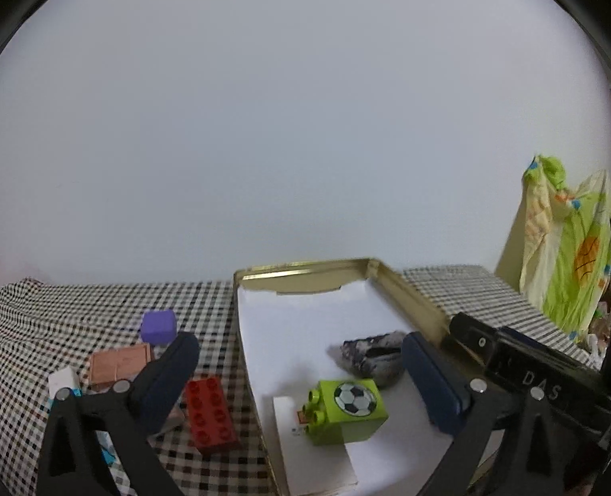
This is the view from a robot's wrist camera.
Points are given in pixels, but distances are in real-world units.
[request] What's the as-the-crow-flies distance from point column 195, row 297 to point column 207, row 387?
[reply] It's about 16.9 centimeters.
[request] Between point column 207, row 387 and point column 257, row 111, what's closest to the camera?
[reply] point column 207, row 387
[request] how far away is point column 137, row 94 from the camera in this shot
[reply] I'd say 23.7 centimeters.
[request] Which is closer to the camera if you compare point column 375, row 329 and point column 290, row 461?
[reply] Closer: point column 290, row 461
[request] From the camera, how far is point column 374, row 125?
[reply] Around 31.8 centimeters.
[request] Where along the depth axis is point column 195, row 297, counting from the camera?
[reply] It's 30.9 centimeters away.
